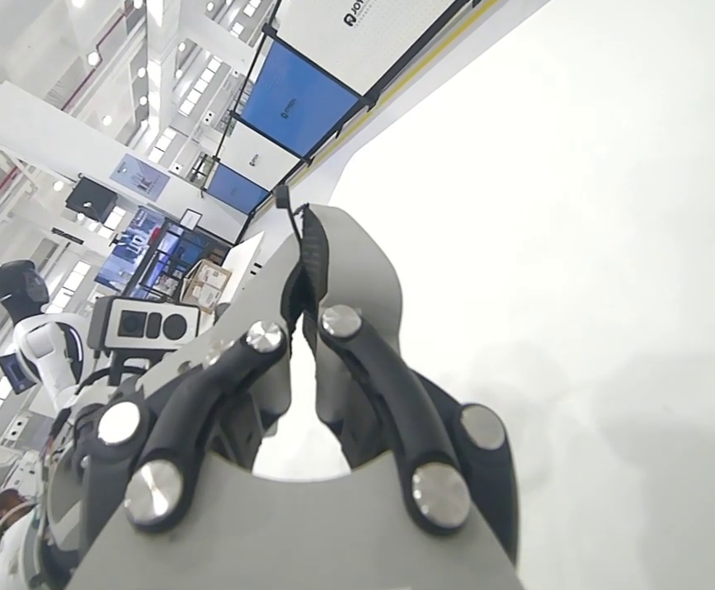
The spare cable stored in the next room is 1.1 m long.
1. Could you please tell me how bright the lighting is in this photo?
The lighting is very bright, with the white surface on the right looking washed out.
2. For this image, determine the depth of the surface at (339, 120).
120.8 in
3. Please tell me the depth of the table at (642, 195) as seen from the camera.
7.9 in
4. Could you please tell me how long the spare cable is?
1.1 m
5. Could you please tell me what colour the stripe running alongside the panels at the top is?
The stripe is yellow.
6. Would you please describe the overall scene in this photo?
A grey and black robotic gripper fills the lower part of the view, with a broad white surface to its right. Behind it is a large, bright indoor space with blue and white panels, ceiling lights and a white and black robot on the left. The whole view is tilted.
